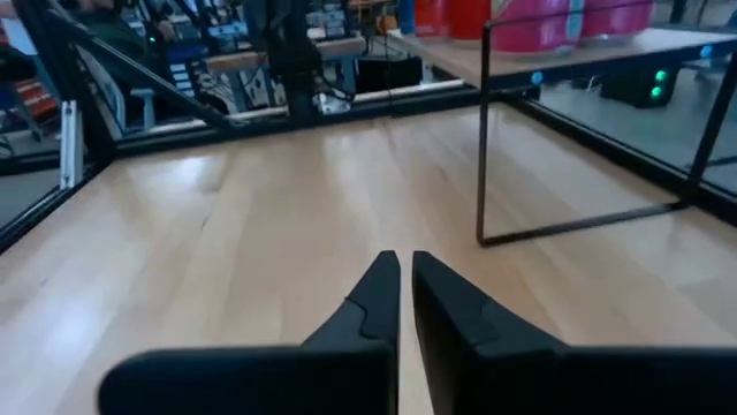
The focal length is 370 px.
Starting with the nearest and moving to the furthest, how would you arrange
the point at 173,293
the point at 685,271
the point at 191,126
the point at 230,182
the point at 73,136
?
the point at 685,271, the point at 173,293, the point at 230,182, the point at 73,136, the point at 191,126

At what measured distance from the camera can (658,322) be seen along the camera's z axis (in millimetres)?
240

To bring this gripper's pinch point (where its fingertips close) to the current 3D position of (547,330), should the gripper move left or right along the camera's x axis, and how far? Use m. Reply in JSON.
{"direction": "right", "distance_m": 0.107}

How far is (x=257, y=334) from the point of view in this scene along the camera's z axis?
0.270 meters

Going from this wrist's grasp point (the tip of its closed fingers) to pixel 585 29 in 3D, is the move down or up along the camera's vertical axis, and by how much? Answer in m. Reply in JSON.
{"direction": "up", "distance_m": 0.150}

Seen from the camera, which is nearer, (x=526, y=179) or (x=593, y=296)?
(x=593, y=296)

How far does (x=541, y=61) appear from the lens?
0.871ft

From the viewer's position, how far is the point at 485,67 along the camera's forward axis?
25.5 centimetres

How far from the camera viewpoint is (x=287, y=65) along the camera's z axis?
24.51 inches

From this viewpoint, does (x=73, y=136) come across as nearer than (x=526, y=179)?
No

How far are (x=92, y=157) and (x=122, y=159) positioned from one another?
4.3cm

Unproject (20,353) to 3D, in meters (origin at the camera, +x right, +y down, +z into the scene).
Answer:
(-0.262, 0.110, 0.281)

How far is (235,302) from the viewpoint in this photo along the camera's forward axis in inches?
11.94

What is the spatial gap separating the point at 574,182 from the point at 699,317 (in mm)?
191

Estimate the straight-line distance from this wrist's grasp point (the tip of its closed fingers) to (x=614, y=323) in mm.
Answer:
210

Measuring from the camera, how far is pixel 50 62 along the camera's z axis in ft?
1.861

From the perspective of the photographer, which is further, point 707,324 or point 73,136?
point 73,136

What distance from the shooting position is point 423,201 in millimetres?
408

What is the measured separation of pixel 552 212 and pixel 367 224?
17.9cm

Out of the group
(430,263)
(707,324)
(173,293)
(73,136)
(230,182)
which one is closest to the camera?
(430,263)

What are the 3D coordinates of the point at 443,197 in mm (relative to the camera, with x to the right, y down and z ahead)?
(82, -10, 410)

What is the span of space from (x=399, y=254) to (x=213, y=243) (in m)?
0.192

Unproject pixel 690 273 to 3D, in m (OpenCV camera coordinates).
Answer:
(0.237, 0.049, 0.273)

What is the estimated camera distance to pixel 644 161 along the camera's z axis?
0.390 m

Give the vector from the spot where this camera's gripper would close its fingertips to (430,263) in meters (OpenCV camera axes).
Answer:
(0.005, -0.004, -0.015)

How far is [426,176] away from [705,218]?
0.870 feet

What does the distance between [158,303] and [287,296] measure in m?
0.111
